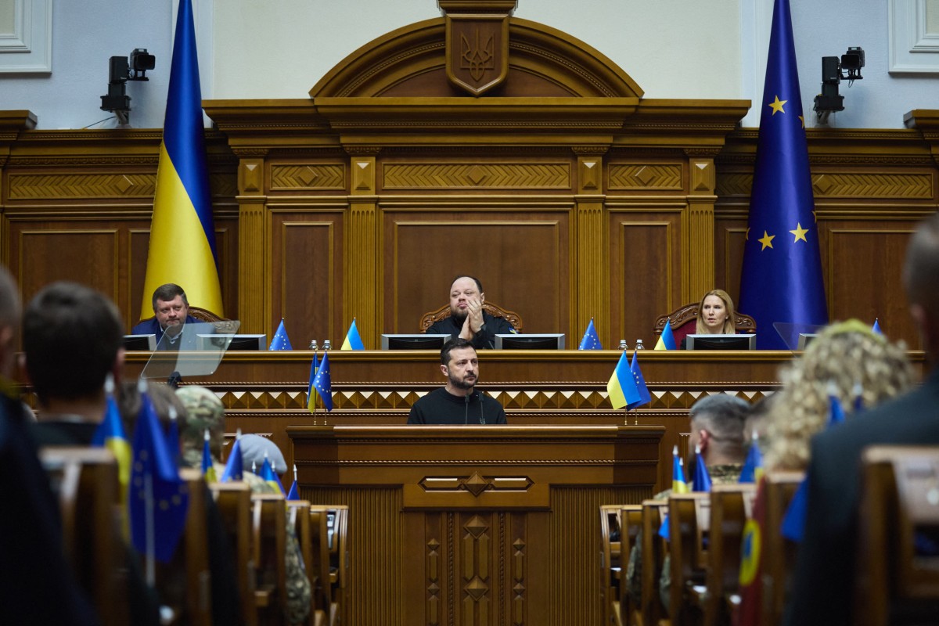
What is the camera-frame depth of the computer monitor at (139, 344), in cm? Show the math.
Edge pixels: (123, 342), (156, 342)
Physical size across the view ≈ 20.8 cm
Apparent size = 156 − 123 = 33 px
Focal length ≈ 2280 px
Distance = focal length × physical size / apparent size = 2280 × 20.8 / 33 = 1437.1 cm
